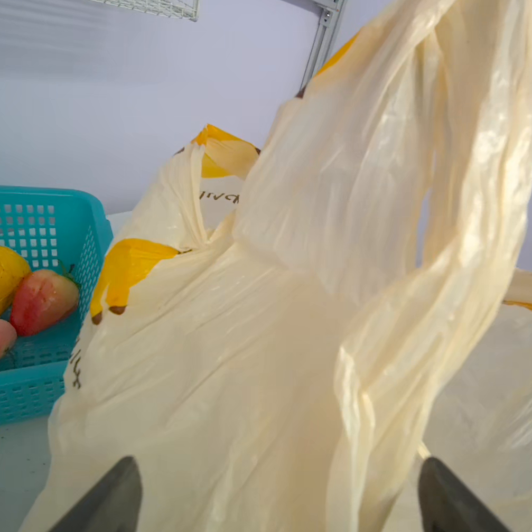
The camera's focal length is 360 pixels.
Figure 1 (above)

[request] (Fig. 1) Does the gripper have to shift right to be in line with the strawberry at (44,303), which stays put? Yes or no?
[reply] No.
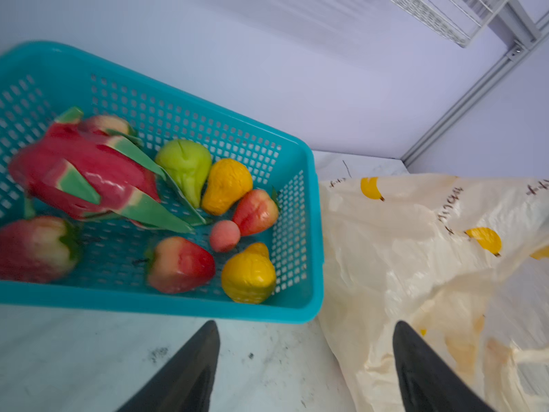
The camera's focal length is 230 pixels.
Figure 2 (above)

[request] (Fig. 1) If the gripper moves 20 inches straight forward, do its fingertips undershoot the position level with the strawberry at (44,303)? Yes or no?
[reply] No.
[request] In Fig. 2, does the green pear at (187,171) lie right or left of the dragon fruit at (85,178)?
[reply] Right.
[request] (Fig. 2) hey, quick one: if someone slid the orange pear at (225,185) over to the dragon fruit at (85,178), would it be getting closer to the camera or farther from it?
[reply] Closer.
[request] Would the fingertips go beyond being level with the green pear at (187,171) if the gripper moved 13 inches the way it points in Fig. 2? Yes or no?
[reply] Yes.
